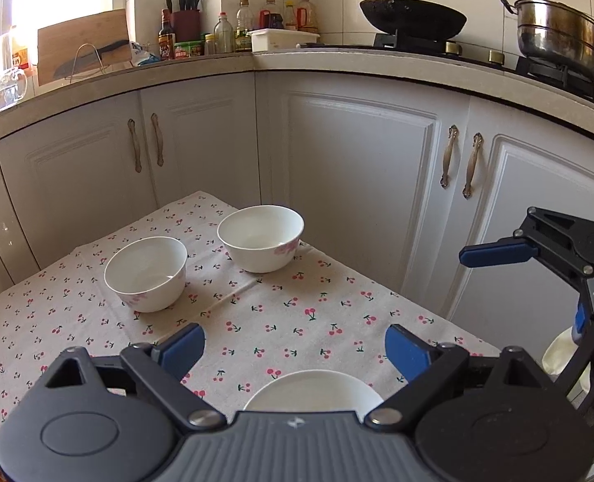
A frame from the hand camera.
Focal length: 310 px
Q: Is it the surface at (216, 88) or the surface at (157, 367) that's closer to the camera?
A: The surface at (157, 367)
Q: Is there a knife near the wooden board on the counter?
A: Yes, there is a knife in front of the wooden board.
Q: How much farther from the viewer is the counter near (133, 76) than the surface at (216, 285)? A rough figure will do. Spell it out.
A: One hundred seventy-four millimetres
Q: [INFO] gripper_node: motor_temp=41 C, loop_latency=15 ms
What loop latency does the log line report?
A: 15 ms
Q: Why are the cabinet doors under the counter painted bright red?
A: The cabinet doors aren't red; they are a pale whitish grey.
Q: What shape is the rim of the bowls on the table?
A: The rims of the bowls are round.
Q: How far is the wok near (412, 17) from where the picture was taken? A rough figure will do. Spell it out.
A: Five hundred eighty-six millimetres
